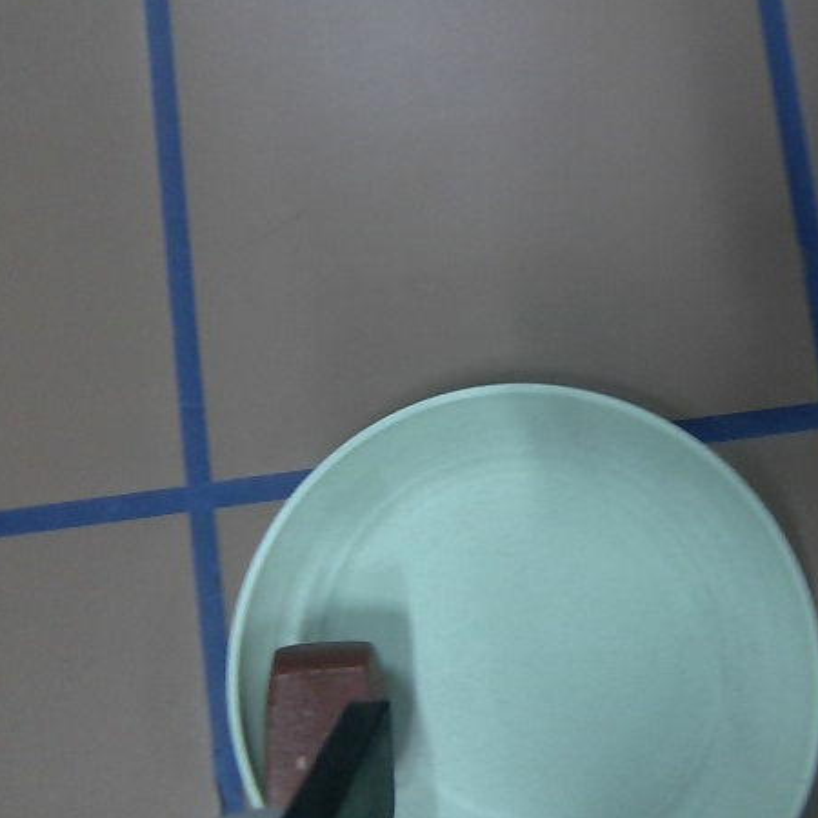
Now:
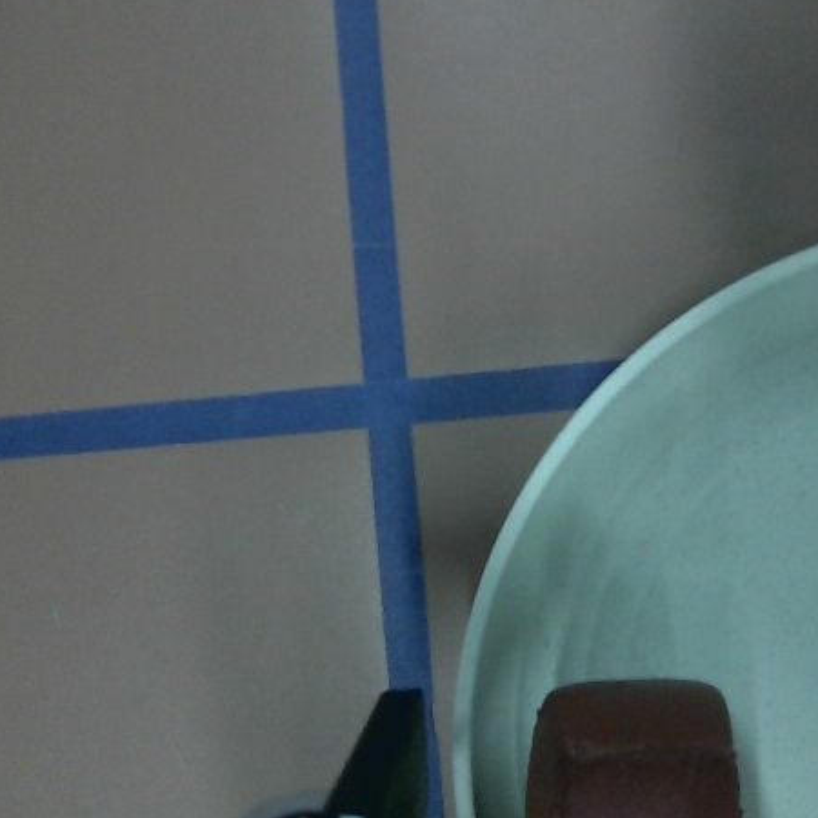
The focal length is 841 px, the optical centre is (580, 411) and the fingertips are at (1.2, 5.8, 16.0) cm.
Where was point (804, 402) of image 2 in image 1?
[436, 487]
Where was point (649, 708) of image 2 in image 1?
[325, 652]
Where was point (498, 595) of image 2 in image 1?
[252, 599]
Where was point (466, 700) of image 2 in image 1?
[234, 658]
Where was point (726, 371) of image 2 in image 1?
[384, 470]
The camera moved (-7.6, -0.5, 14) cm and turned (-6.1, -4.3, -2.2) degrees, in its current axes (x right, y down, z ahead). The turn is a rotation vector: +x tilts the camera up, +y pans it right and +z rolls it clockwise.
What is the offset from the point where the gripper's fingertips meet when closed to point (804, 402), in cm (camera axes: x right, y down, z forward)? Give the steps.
In image 1: (436, 487)
Lens distortion: small
With the camera's turn undone = (436, 487) rotated by (6.1, 4.3, 2.2) degrees = (500, 393)
Disparity in x = 500 − 804 = -304 px
Pixels from centre = 500 − 580 = -80 px
Depth = (focal length × move right − pixels from centre × move ahead) / disparity = (841 × (-7.6) − (-80) × 14) / (-304) = (-6391.6 − (-1120)) / (-304) = -5271.6 / (-304) = 17.3 cm
Right of the camera = (x − centre x) × depth / focal length = (804 − 580) × 17.3 / 841 = 4.6 cm
Down from the camera = (y − centre y) × depth / focal length = (402 − 411) × 17.3 / 841 = -0.2 cm
From the fingertips = (right, down, depth) − fingertips = (4.6, -0.2, 17.3) − (1.2, 5.8, 16.0) = (3.4, -6.0, 1.3) cm
Would the fingertips close on that exact spot? no
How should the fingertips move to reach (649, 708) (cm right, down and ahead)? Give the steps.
In image 1: (325, 652)
Lens distortion: small
With the camera's turn undone = (325, 652) rotated by (6.1, 4.3, 2.2) degrees = (391, 546)
Disparity in x = 391 − 649 = -258 px
Pixels from centre = 391 − 580 = -189 px
Depth = (focal length × move right − pixels from centre × move ahead) / disparity = (841 × (-7.6) − (-189) × 14) / (-258) = (-6391.6 − (-2646)) / (-258) = -3745.6 / (-258) = 14.5 cm
Right of the camera = (x − centre x) × depth / focal length = (649 − 580) × 14.5 / 841 = 1.2 cm
Down from the camera = (y − centre y) × depth / focal length = (708 − 411) × 14.5 / 841 = 5.1 cm
From the fingertips = (right, down, depth) − fingertips = (1.2, 5.1, 14.5) − (1.2, 5.8, 16.0) = (0.0, -0.7, -1.5) cm
Would the fingertips close on that exact spot? yes
